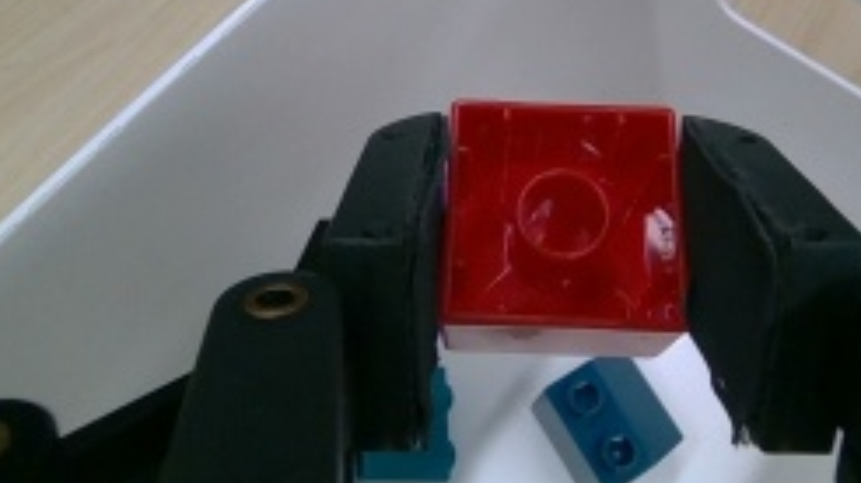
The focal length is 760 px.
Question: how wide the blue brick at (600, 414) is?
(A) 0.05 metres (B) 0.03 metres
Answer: (B) 0.03 metres

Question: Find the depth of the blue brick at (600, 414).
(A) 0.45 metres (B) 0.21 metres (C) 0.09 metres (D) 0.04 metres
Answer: (B) 0.21 metres

